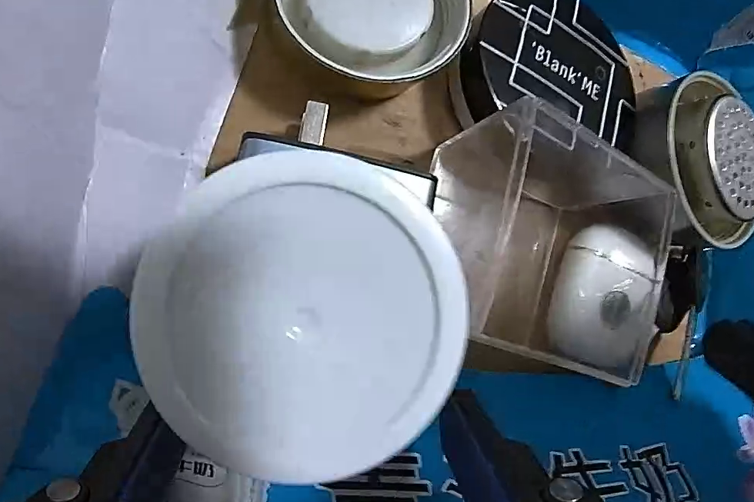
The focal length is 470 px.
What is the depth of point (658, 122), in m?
0.130
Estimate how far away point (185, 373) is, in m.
0.084
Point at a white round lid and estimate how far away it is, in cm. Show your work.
Location: (298, 307)
Endpoints: (193, 448), (408, 190)
Size in pixels = sqrt((408 - 193)^2 + (448 - 190)^2) = 336 px
Real size ≈ 6.5 cm
Distance from the camera = focal length * real size / size in pixels = 470 * 6.5 / 336 = 9.1 cm
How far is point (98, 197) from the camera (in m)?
0.121
